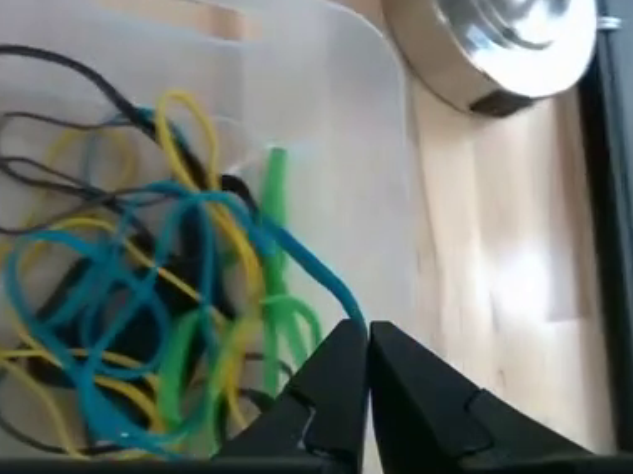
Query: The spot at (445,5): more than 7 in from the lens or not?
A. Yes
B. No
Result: A
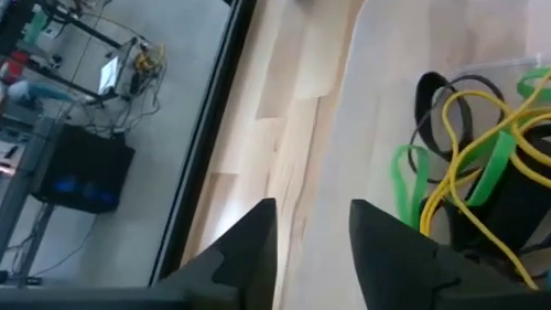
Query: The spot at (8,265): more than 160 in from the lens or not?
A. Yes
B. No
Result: B
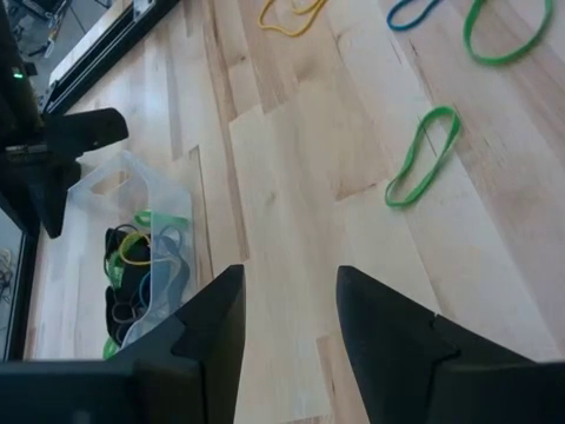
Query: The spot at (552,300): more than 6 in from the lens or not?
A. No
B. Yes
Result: B
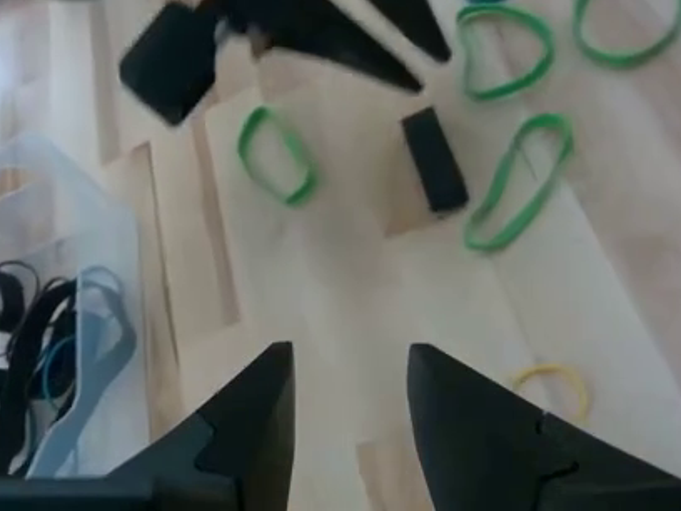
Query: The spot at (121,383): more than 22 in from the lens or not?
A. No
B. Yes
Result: A
